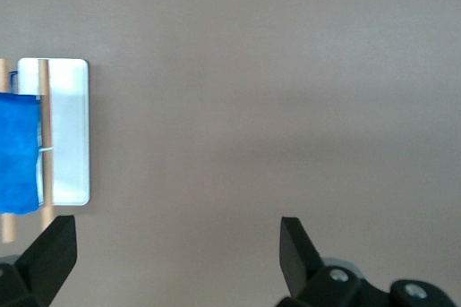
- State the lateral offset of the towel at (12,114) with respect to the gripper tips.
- Left 21.9 cm
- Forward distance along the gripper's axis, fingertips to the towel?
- 26.1 cm
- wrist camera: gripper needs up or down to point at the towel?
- Up
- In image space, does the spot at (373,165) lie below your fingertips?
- No
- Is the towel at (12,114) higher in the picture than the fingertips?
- Yes
